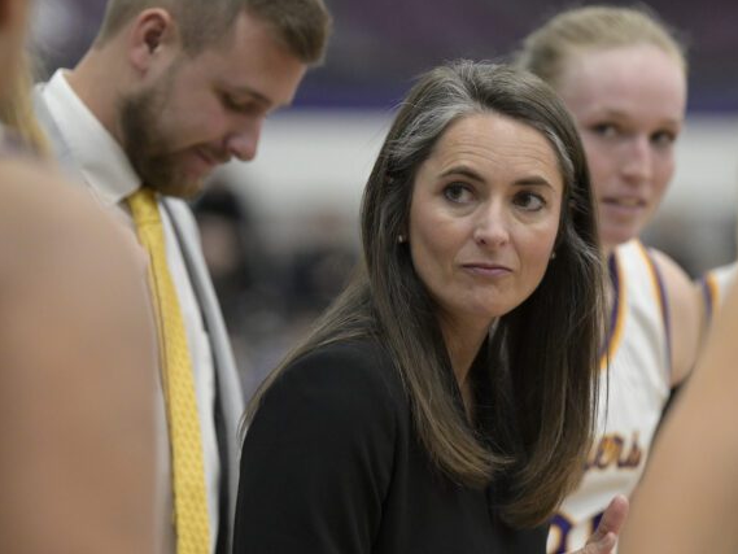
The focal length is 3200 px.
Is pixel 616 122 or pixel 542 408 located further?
pixel 616 122

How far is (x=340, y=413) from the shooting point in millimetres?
4678

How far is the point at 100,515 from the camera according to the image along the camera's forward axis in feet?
8.62

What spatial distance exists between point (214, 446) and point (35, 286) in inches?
143

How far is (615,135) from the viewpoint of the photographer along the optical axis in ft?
24.8

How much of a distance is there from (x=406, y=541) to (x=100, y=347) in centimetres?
216

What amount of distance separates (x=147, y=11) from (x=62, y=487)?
3875 millimetres

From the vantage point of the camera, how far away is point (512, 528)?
17.0 feet

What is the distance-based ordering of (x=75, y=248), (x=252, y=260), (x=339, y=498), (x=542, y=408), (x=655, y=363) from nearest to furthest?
(x=75, y=248) < (x=339, y=498) < (x=542, y=408) < (x=655, y=363) < (x=252, y=260)

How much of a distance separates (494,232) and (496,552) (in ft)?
1.93

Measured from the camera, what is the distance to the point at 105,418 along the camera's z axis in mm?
2637

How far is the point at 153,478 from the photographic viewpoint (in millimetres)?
2756

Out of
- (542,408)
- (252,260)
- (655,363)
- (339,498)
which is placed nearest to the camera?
(339,498)

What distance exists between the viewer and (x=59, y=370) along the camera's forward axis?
258 cm

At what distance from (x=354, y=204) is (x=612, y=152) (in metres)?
18.7

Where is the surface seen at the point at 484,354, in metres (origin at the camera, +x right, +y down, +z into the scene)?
(0.21, 0.14, 5.70)

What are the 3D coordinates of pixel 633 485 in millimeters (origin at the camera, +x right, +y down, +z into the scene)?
(574, 453, 6944)

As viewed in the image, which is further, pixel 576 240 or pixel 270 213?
pixel 270 213

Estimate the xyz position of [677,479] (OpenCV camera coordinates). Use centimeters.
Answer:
(32, 21, 331)

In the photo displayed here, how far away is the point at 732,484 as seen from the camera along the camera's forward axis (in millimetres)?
3311

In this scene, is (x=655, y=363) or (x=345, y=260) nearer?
(x=655, y=363)

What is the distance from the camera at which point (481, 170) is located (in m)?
5.49

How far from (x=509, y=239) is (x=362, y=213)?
34 centimetres
